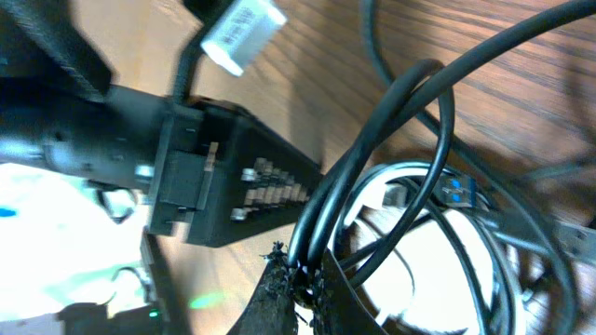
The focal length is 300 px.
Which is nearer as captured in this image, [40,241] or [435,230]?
[435,230]

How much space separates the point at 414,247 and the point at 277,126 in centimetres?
16.1

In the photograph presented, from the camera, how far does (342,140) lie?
21.7 centimetres

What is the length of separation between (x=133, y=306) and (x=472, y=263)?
1.656ft

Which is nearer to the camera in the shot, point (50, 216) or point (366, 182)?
point (366, 182)

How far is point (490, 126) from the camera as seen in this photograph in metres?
0.144

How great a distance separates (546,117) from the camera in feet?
0.417

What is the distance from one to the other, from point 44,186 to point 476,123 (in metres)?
1.040

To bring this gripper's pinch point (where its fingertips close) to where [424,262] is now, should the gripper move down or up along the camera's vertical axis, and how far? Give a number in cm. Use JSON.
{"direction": "down", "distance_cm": 1.9}

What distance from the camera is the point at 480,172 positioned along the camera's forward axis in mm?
140

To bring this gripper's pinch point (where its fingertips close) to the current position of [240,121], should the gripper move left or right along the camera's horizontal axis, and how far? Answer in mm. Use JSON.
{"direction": "left", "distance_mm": 26}

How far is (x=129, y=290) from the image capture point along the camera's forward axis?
0.516 meters

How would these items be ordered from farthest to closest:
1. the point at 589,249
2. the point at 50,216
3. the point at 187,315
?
the point at 50,216, the point at 187,315, the point at 589,249

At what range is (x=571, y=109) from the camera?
12.1cm

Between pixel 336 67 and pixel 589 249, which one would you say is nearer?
pixel 589 249

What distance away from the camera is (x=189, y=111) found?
142 millimetres

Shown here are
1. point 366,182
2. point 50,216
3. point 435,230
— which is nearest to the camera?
point 435,230

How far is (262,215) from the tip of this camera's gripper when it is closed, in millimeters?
76

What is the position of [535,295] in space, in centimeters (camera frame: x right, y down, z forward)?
(10.3, 5.6, 12.8)

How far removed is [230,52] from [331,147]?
10.6 centimetres

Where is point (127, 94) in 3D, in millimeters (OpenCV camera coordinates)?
(-85, -36, 151)

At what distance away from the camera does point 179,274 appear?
0.486 meters

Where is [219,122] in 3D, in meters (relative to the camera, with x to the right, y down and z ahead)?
(-0.037, -0.021, 0.145)

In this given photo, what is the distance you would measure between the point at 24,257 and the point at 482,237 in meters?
1.194

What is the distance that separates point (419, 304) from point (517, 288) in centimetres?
5.3

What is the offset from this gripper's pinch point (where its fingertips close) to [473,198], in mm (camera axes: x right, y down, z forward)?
(84, -20, 46)

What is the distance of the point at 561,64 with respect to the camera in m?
0.124
